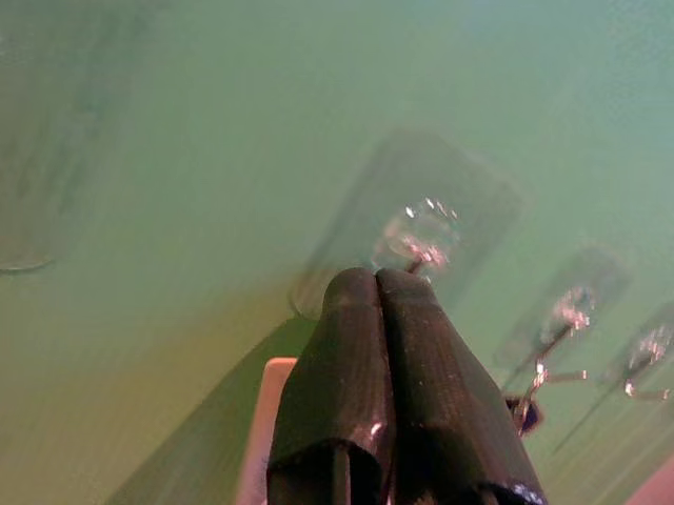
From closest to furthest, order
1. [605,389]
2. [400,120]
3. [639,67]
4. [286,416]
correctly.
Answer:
[286,416], [400,120], [639,67], [605,389]

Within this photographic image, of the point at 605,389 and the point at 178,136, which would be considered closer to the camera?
the point at 178,136

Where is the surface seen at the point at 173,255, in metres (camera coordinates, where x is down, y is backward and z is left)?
(0.001, -0.085, 0.033)

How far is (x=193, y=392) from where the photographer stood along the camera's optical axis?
0.10m

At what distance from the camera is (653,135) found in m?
0.13

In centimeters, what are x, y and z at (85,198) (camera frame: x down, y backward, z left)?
(-0.9, -7.2, 4.3)

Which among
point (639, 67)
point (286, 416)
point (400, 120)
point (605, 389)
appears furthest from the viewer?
point (605, 389)

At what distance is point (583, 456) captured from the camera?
291mm

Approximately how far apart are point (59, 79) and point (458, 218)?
90 millimetres

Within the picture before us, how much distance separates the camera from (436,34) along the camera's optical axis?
0.281 feet

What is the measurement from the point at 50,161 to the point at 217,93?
28 mm

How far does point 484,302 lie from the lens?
13.9 cm

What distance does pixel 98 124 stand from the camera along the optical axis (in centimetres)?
6.7

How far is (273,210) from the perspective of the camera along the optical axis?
0.294 ft

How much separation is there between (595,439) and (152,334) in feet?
0.99

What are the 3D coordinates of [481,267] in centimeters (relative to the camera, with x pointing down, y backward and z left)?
(0.5, -12.9, -4.2)

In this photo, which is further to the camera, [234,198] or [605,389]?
[605,389]

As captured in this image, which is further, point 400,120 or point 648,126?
point 648,126

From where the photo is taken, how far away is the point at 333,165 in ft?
0.30

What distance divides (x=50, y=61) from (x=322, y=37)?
4.3 centimetres

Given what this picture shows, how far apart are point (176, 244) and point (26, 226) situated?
0.02 metres

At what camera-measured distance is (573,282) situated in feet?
0.52
